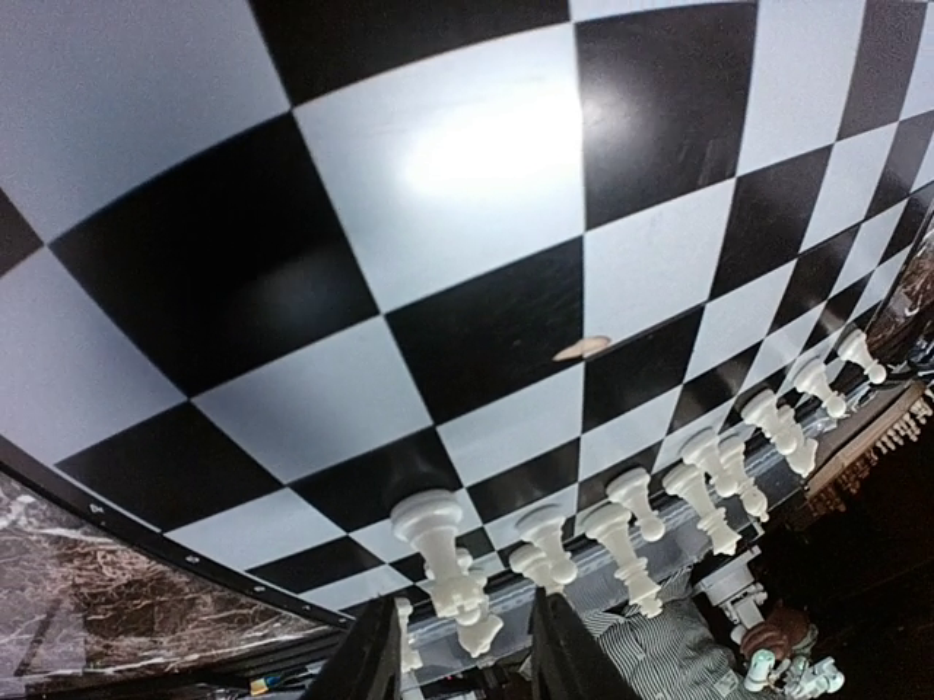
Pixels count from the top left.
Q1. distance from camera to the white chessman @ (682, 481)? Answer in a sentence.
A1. I'd say 174 millimetres.

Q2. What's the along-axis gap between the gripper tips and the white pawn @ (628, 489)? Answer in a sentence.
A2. The white pawn @ (628, 489) is 59 millimetres ahead.

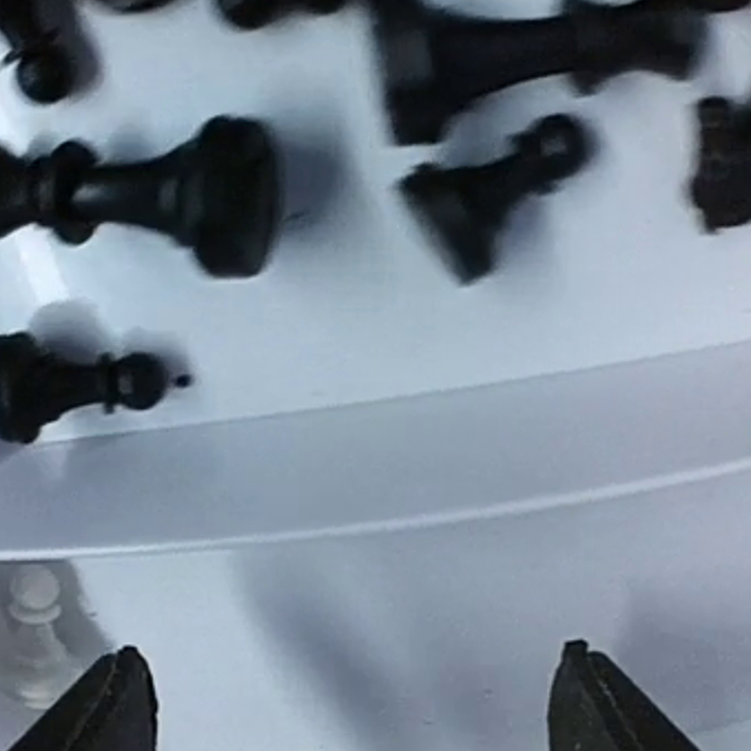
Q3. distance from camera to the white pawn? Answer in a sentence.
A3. I'd say 121 millimetres.

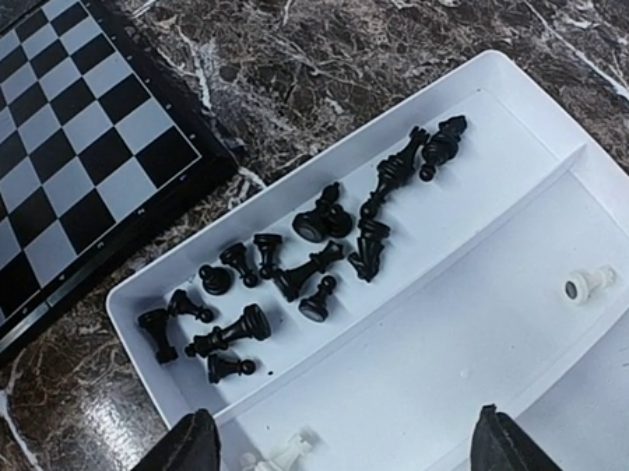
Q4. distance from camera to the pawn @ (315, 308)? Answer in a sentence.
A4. I'd say 233 millimetres.

